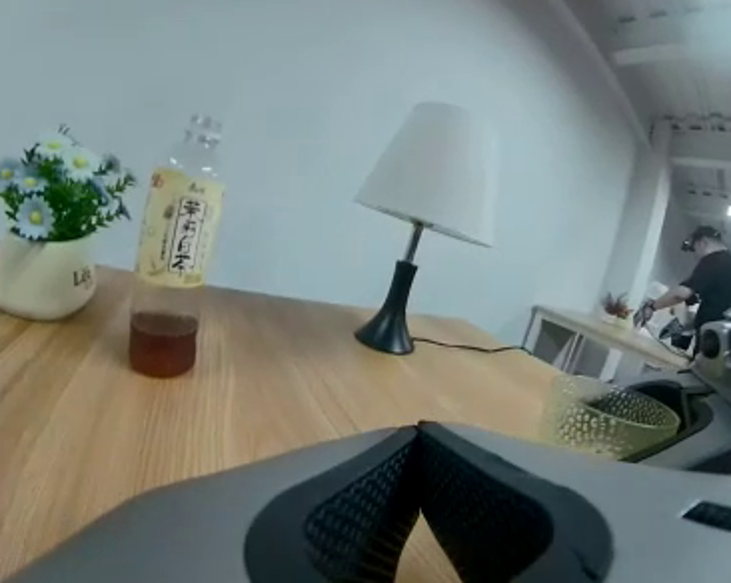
Seen from the camera, the point at [508, 90] lies further off than the point at [486, 340] by about 18.4 inches.
Of the point at [550, 144] and the point at [600, 200], the camera is farther from the point at [600, 200].
The camera is separated from the point at [554, 2] by 34.7 inches.
Seen from the camera, the point at [502, 302] lies at a depth of 55.4 inches.
The distance of the point at [486, 340] from the point at [502, 302] is about 37.4 inches.
The distance from the camera to the point at [632, 22] is 35.3 inches.
Going straight from the point at [550, 144] to the point at [554, 2] covers 29.3 inches.
